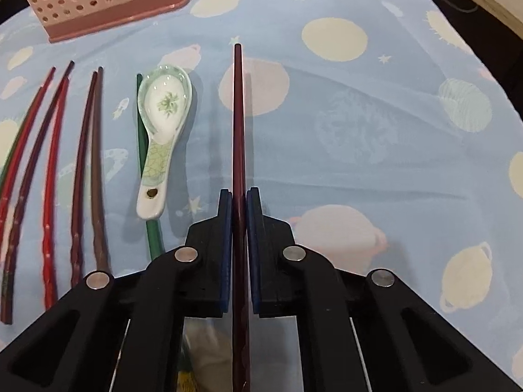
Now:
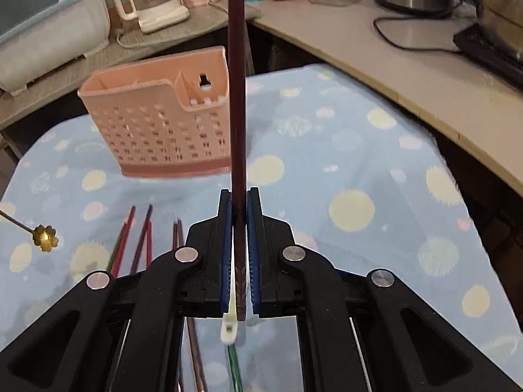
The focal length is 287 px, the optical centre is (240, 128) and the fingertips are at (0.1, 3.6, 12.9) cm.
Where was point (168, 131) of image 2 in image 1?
out of view
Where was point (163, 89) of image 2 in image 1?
out of view
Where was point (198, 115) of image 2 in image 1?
out of view
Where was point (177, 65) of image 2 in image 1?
out of view
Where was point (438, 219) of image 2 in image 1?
[456, 62]
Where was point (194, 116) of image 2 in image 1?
out of view
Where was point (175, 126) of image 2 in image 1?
out of view
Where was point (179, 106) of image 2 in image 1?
out of view
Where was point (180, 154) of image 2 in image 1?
out of view
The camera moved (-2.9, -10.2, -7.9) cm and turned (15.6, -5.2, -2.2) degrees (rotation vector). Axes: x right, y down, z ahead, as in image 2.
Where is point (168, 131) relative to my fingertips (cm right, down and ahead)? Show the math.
Same point in image 1: out of view, so can't triangulate
Estimated depth: about 34.1 cm
Right of the camera: about -8.7 cm
Down from the camera: about 0.4 cm
From the fingertips = (right, down, depth) - fingertips = (-8.7, 0.4, 34.1) - (0.1, 3.6, 12.9) = (-8.8, -3.2, 21.2) cm
Would the fingertips close on that exact spot? no
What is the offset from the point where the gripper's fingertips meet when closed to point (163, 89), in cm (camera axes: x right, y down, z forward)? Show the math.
Same point in image 1: out of view, so can't triangulate
Estimated depth: about 29.8 cm
Right of the camera: about -8.2 cm
Down from the camera: about -4.2 cm
From the fingertips = (right, down, depth) - fingertips = (-8.2, -4.2, 29.8) - (0.1, 3.6, 12.9) = (-8.3, -7.8, 16.9) cm
Would the fingertips close on that exact spot? no
